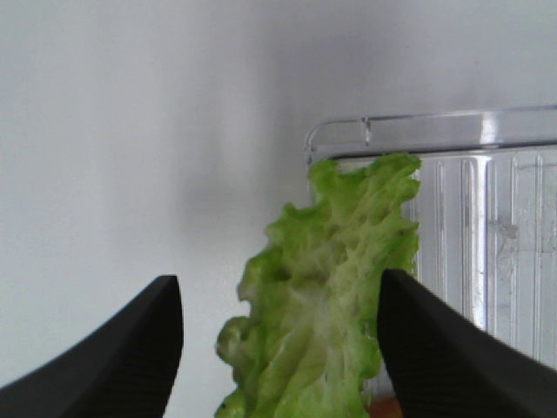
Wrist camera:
**In a straight line, how far is the lettuce at (302, 356) from the fingertips (inches)?**
~0.8 inches.

